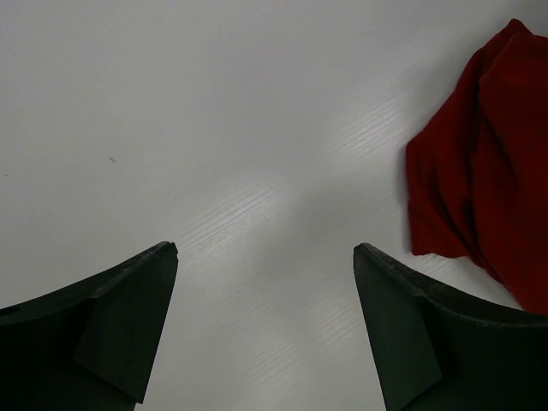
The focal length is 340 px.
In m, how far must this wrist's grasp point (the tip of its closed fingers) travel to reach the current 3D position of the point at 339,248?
0.171

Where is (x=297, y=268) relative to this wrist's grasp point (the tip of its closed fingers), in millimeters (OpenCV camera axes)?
(25, 37, 160)

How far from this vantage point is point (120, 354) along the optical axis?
98mm

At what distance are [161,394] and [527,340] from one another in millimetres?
341

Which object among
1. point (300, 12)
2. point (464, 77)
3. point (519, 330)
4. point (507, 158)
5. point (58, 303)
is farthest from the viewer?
point (300, 12)

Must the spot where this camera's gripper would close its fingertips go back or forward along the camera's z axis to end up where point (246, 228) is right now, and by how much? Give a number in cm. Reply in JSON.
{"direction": "forward", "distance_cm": 16.3}

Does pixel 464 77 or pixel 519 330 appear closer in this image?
pixel 519 330

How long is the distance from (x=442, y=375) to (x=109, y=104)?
34.6cm

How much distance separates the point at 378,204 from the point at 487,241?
0.308 feet

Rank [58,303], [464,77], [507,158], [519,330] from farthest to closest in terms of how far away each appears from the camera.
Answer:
1. [464,77]
2. [507,158]
3. [58,303]
4. [519,330]

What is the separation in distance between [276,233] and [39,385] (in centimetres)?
24.9

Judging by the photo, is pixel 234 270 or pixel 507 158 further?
pixel 234 270

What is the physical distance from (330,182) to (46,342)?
0.869 ft

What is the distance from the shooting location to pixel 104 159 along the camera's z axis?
0.319 m

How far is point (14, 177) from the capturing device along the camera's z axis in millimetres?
323

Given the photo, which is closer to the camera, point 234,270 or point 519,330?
point 519,330

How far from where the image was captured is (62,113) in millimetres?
322

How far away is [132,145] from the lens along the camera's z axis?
0.318m

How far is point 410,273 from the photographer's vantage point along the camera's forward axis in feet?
0.337

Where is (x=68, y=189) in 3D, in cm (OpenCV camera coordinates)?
(-20.1, -2.0, 32.1)

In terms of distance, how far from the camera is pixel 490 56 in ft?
0.932

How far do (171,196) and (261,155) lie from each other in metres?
0.093

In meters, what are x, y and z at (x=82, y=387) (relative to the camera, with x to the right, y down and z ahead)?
(-0.047, 0.043, 0.080)

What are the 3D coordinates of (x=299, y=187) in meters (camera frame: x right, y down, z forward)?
(0.021, -0.021, 0.310)

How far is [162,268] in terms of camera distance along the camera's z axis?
0.134m

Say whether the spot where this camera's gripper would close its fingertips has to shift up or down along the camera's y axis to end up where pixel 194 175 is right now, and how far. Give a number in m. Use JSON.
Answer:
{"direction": "up", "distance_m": 0.049}

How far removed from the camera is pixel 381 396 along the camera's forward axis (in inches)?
11.97
